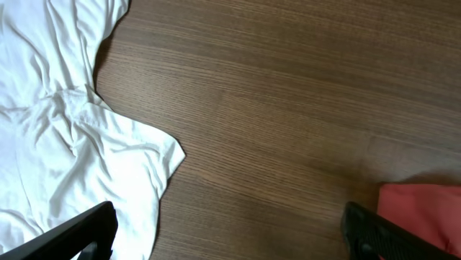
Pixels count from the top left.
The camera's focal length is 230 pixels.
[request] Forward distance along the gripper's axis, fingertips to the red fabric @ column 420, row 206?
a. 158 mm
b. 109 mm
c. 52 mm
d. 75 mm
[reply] b
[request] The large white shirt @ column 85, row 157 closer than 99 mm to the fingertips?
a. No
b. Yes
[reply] a
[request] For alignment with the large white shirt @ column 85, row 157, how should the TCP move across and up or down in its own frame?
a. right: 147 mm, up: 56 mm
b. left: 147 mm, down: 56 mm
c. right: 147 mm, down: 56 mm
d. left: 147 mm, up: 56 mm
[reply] b
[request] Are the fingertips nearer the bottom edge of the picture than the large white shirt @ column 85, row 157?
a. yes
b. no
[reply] a
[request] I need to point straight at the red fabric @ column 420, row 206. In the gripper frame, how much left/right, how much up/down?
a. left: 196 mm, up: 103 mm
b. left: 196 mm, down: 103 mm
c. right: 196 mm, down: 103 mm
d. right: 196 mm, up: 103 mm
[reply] c
